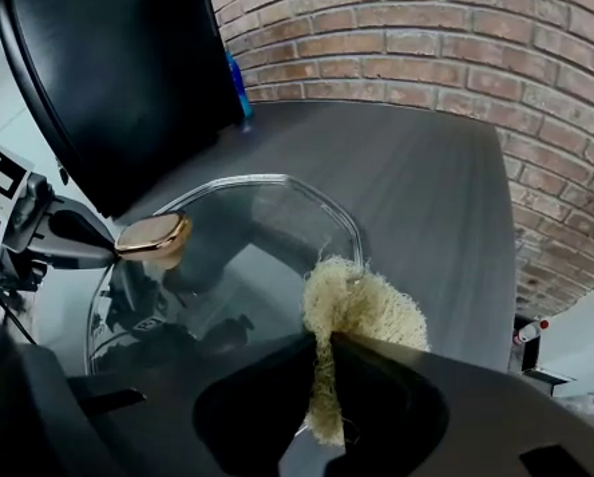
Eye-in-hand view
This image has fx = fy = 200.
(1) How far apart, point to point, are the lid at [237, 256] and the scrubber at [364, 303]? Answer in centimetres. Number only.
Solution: 13.0
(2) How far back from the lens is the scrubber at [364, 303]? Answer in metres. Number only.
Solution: 0.109
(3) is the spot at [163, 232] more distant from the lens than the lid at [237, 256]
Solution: Nope
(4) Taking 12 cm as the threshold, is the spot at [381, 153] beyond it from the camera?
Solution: Yep
